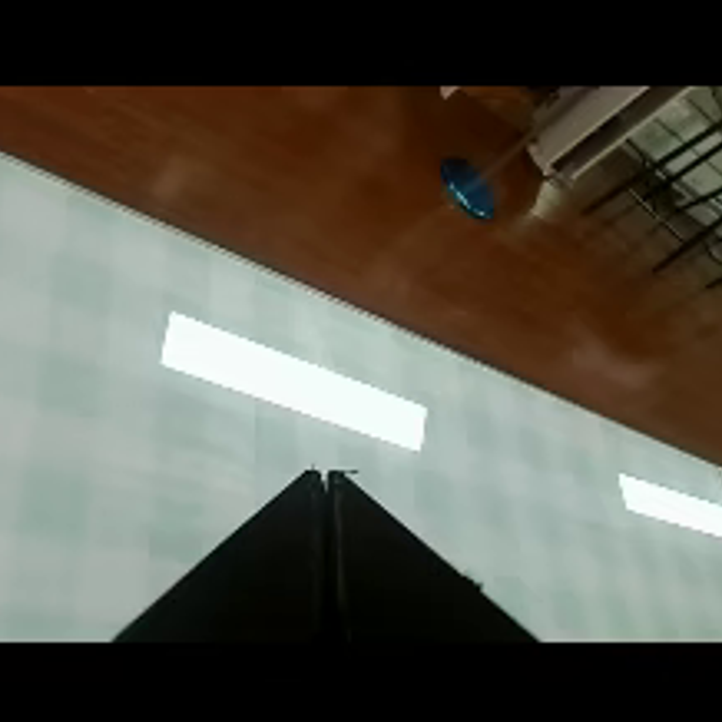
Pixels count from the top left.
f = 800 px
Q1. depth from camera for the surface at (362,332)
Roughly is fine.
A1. 0.72 m

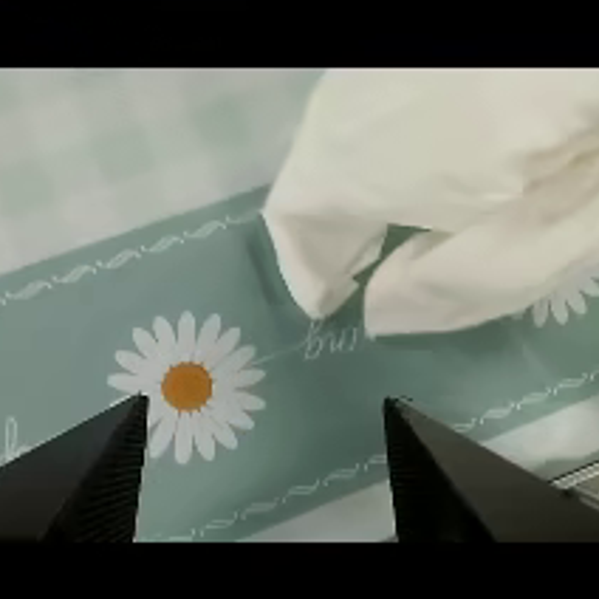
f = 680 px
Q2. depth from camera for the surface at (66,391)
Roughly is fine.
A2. 0.50 m

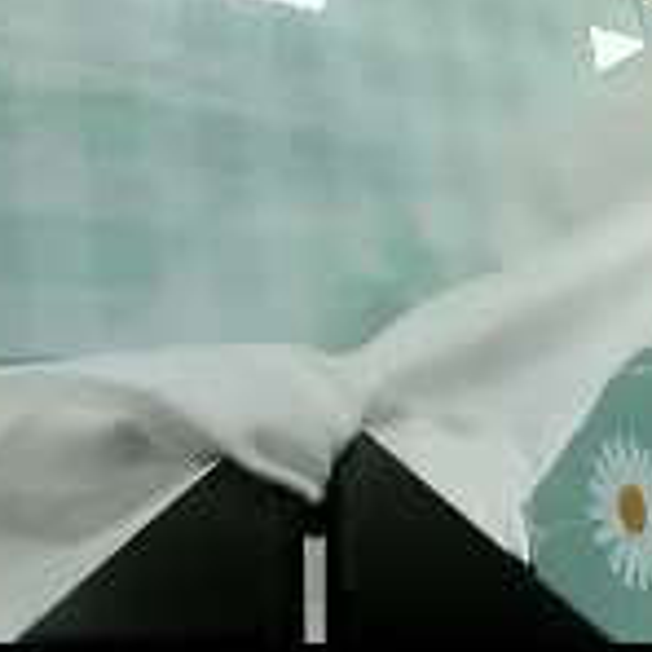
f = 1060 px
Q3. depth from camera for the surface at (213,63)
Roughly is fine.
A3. 0.69 m

